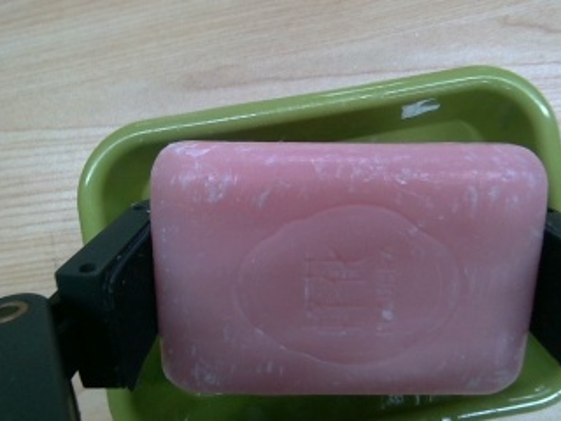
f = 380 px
Measured against the green dish at pixel x=470, y=104, does the pink soap bar sit left or right in the frame?
Answer:
left
Based on the photo, is the pink soap bar narrow enough to grip with fingers that open to 3 inches?
Answer:
yes
versus the pink soap bar, is the green dish at pixel x=470, y=104 farther or closer in camera depth?
Answer:
farther
The pink soap bar is the goal: which vertical direction on screen gets the green dish at pixel x=470, y=104 there?
Answer:
down
